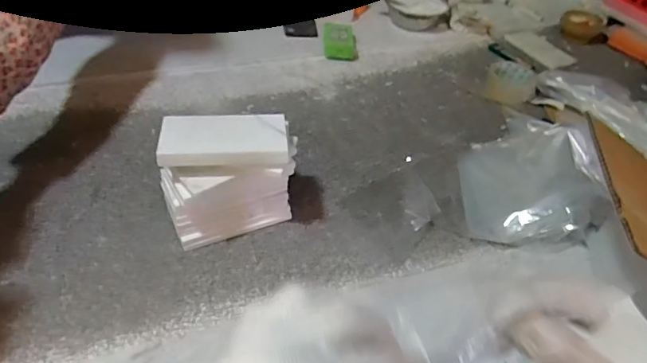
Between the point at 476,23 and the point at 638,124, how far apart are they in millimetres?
439

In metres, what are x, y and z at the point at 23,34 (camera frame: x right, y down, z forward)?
(-0.384, -0.188, 0.620)

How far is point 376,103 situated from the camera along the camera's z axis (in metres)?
0.923

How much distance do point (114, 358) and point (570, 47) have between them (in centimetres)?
122.2

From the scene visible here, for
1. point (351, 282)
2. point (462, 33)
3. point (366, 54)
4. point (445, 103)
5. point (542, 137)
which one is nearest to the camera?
point (351, 282)

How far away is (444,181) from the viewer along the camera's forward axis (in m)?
0.760

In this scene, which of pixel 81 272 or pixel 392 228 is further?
pixel 392 228

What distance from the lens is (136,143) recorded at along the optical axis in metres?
0.785

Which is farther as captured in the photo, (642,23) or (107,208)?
(642,23)

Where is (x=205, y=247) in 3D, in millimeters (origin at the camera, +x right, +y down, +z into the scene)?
(-155, 86, 634)

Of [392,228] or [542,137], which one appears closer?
[392,228]

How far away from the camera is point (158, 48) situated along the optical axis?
39.63 inches

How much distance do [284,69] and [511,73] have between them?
0.466 m

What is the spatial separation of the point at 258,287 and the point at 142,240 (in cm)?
17.2

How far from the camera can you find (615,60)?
1.183 meters

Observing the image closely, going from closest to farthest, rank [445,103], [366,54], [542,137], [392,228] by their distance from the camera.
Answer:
[392,228] → [542,137] → [445,103] → [366,54]

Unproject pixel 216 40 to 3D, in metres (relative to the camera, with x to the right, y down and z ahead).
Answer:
(-0.237, -0.313, 1.070)

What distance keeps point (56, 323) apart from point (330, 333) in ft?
1.478

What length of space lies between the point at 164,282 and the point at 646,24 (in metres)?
1.312

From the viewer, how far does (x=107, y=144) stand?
30.77 inches

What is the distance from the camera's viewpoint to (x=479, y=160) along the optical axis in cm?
78.1

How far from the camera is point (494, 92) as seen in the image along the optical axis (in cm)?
97.6

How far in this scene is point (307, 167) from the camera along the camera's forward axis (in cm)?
76.7
